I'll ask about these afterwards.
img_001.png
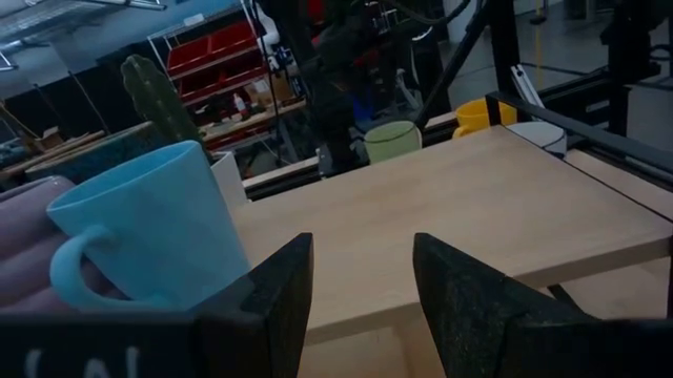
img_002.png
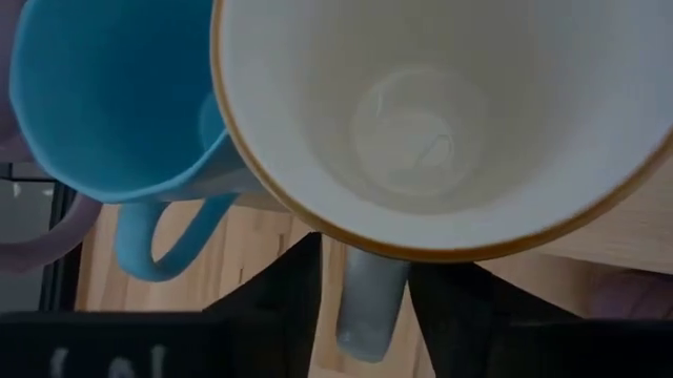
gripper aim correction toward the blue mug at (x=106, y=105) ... Left: 10 cm and up: 4 cm
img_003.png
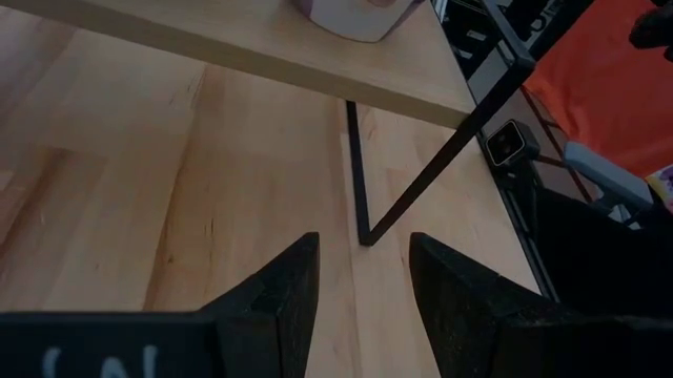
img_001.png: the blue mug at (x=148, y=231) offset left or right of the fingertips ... Left: 11 cm
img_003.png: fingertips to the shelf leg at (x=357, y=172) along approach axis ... 22 cm
